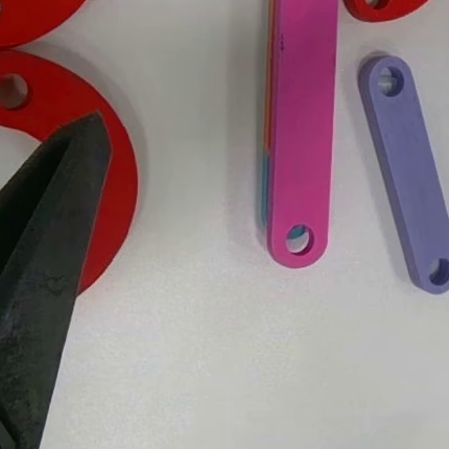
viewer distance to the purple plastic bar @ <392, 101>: 22.5 centimetres
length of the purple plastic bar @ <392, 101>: 8.7 centimetres
